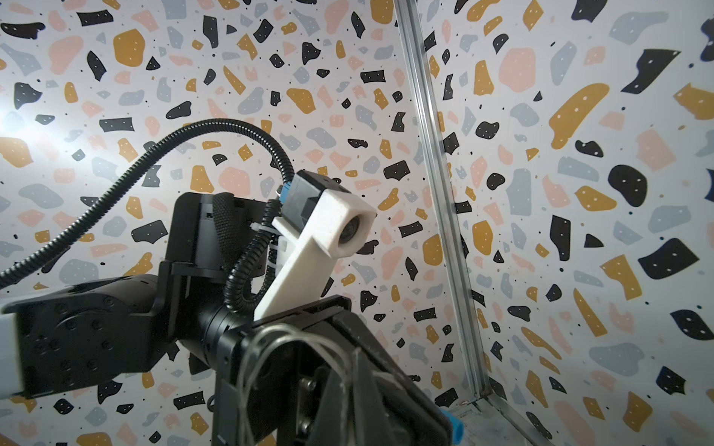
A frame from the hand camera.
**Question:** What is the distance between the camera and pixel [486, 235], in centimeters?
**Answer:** About 48.7 centimeters.

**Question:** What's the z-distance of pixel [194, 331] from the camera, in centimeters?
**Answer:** About 16.9 centimeters.

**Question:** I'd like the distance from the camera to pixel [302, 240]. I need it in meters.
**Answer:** About 0.131 meters.

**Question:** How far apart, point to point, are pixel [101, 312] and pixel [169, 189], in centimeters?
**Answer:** About 40.2 centimeters.

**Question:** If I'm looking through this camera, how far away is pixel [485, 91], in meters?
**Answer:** About 0.415 meters.

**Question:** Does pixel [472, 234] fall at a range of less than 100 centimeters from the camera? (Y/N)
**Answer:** Y.

